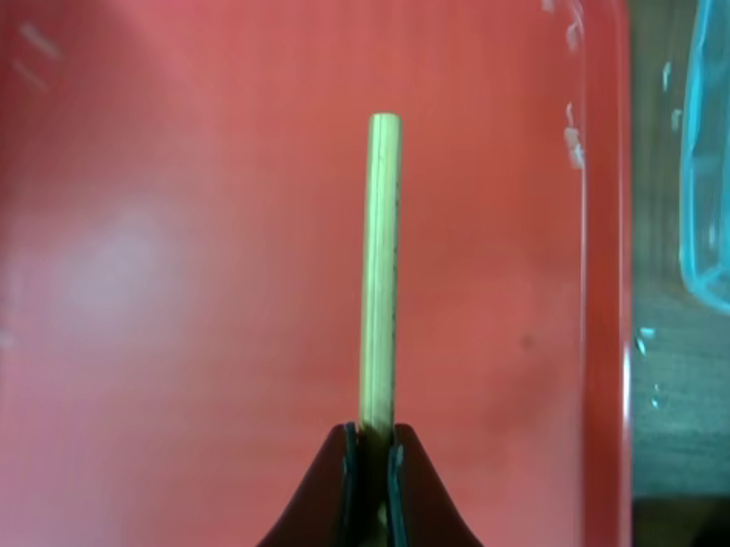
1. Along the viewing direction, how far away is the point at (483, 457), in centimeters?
around 21.5 cm
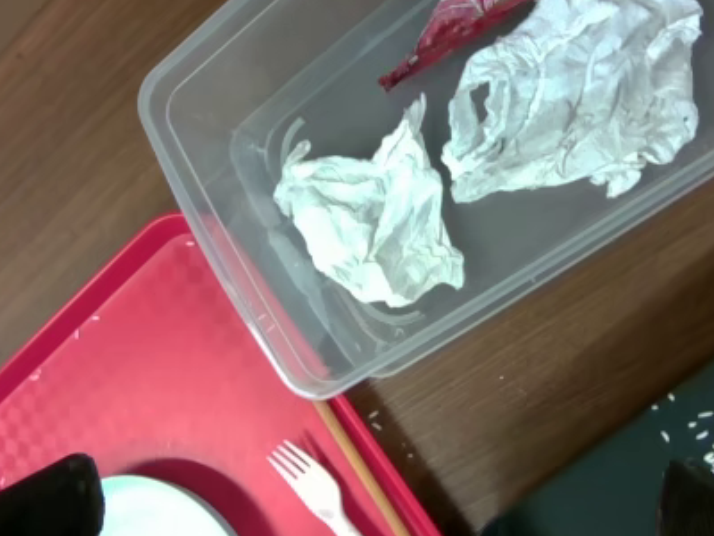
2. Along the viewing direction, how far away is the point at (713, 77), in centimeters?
around 29.3 cm
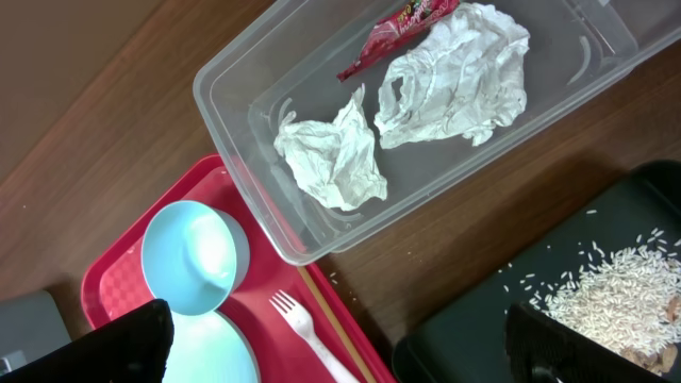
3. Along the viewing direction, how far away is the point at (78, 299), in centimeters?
around 46.2 cm
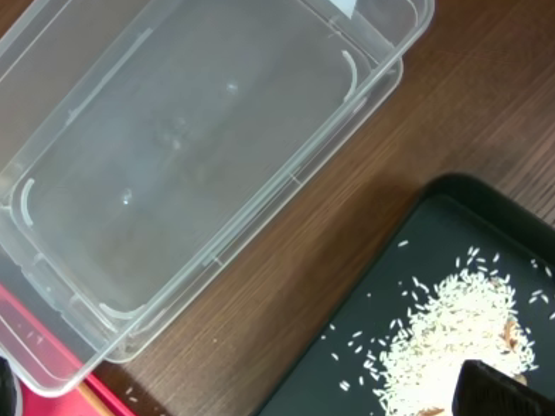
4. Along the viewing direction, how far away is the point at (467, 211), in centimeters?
around 33.4 cm
